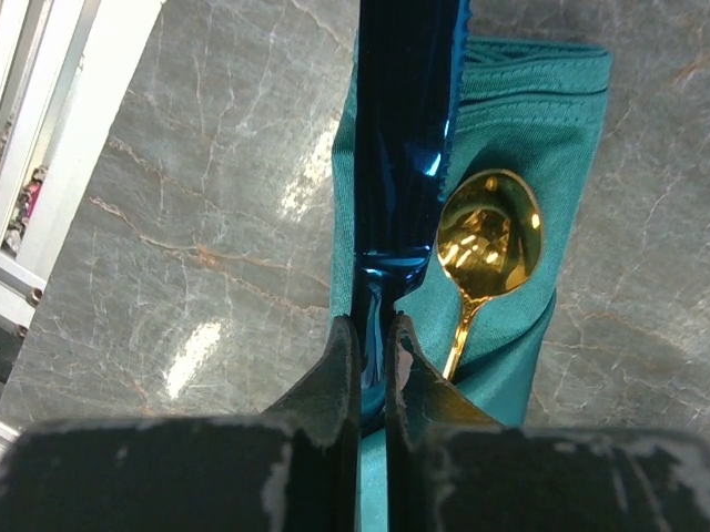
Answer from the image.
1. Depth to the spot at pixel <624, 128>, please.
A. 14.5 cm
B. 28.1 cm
A
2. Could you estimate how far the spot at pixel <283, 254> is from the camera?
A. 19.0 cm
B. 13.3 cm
A
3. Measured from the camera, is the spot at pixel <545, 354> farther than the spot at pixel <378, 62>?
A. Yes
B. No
A
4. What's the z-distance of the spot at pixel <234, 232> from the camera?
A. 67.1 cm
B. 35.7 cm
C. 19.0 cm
C
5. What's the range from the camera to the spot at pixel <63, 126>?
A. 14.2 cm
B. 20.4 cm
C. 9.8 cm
B
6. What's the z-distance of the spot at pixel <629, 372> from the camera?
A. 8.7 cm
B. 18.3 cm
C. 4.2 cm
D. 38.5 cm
B
